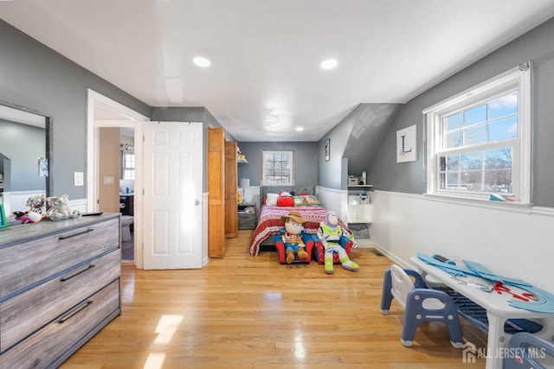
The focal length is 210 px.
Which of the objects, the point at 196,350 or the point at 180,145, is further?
the point at 180,145

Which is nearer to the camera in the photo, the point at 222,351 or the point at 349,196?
the point at 222,351

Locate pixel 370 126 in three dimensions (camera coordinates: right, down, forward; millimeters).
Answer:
(1481, -914, 3311)

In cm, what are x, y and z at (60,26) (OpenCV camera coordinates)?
(-146, -106, 141)

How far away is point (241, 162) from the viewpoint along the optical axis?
18.4 feet

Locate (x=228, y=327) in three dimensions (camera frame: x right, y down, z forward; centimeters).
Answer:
(-40, 119, 175)

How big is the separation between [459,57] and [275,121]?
247 cm

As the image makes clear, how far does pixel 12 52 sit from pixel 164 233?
2129 mm

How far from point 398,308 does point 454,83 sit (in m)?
2.31

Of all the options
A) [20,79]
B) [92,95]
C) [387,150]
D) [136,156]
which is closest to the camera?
[20,79]

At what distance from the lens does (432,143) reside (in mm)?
2490

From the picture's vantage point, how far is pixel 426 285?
1850mm

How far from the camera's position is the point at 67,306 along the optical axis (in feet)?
4.54

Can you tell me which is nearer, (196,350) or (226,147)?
(196,350)

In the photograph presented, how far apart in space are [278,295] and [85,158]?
2288mm

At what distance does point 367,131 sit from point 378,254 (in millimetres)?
2013

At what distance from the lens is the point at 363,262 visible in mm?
3117

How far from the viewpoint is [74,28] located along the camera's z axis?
1436 millimetres

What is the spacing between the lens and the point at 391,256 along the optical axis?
10.6ft

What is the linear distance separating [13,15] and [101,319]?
2189 mm

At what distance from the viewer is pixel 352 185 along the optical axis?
4031 millimetres

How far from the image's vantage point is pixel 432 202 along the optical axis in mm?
2430

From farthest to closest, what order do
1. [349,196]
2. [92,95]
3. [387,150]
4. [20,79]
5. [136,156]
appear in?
[349,196]
[387,150]
[136,156]
[92,95]
[20,79]
